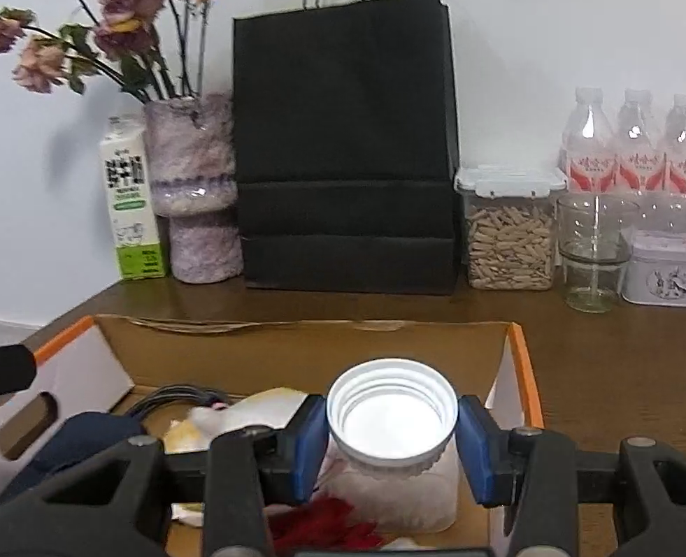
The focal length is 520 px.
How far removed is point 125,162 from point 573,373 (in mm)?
611

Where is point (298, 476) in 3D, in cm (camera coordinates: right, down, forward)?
(-0.9, 3.7, 9.4)

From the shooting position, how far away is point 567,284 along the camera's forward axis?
512mm

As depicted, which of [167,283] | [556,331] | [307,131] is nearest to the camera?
[556,331]

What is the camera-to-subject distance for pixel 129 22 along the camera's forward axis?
483 millimetres

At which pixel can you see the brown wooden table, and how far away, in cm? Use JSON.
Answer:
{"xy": [658, 409], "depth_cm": 32.1}

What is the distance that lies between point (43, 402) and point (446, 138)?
44.0 cm

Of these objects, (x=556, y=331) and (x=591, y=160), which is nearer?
(x=556, y=331)

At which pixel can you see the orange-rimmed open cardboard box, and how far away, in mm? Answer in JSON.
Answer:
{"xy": [522, 360], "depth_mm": 274}

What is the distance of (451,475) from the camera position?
24.6 centimetres

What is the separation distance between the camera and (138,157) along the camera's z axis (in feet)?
2.174

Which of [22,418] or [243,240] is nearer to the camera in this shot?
[22,418]

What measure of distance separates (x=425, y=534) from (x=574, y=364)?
0.742 ft

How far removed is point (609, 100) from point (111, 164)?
0.660m

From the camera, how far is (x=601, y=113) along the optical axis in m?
0.527

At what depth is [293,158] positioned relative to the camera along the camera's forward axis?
1.903 ft

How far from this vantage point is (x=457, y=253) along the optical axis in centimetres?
57.0

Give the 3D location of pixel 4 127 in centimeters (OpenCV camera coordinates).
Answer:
(-68.5, -29.8, 84.9)

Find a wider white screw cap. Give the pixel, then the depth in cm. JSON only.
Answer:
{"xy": [391, 409], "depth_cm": 13.0}

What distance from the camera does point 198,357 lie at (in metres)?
0.386
